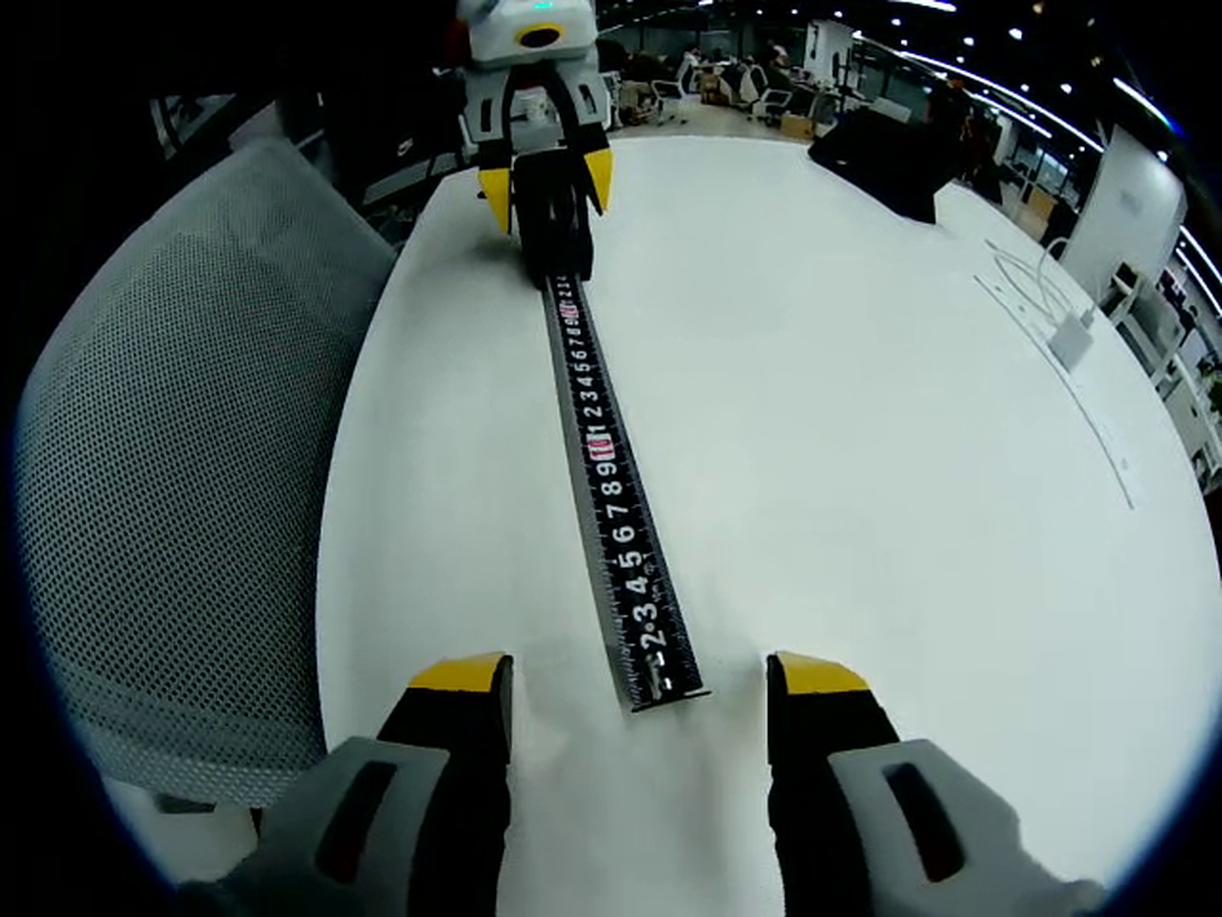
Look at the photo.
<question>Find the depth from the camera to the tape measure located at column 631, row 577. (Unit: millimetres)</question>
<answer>Approximately 142 mm.</answer>
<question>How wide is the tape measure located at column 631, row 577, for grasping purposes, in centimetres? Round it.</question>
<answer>About 3 cm across.</answer>
